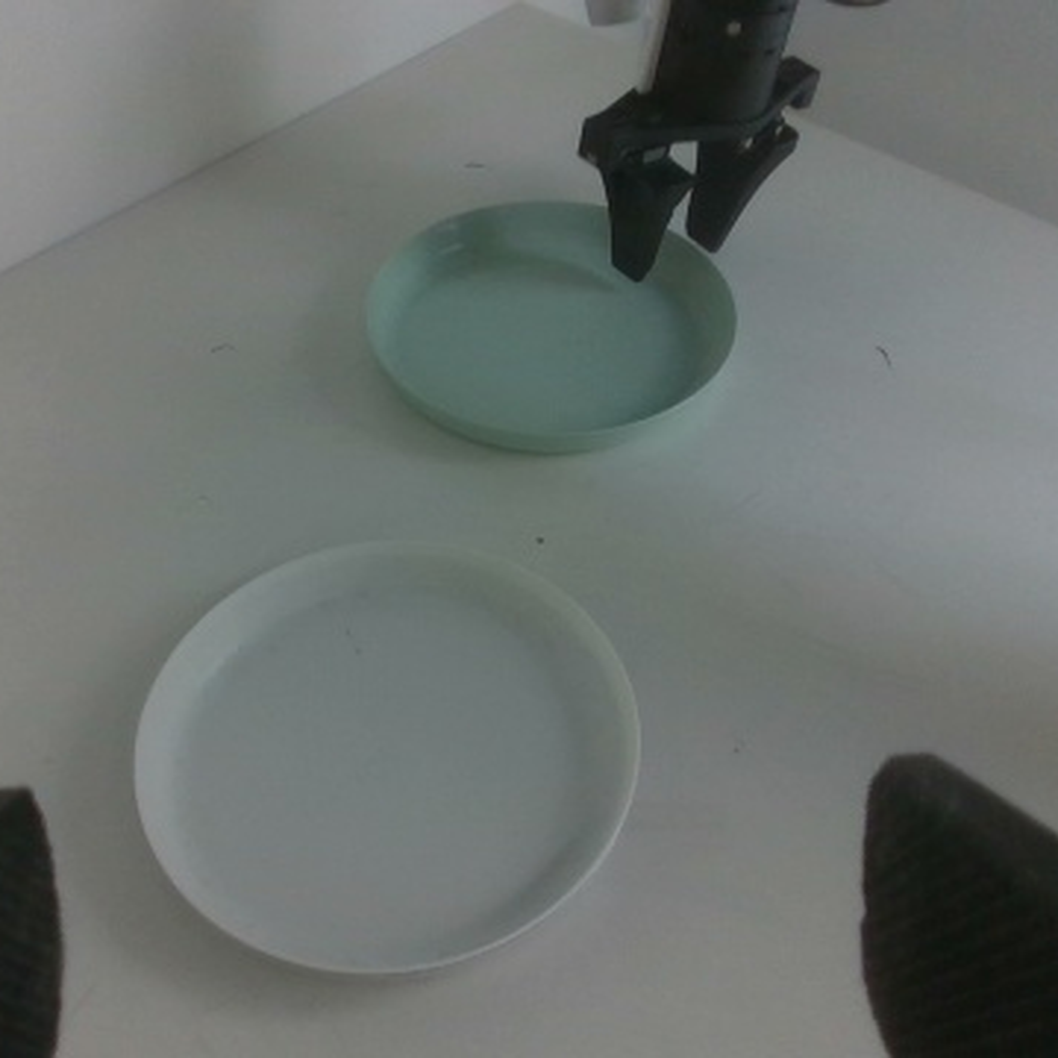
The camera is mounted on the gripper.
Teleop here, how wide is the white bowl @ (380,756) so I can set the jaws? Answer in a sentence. I'd put it at 7.5 inches.
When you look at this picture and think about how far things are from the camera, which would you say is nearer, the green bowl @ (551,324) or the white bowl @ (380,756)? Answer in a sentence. The white bowl is nearer.
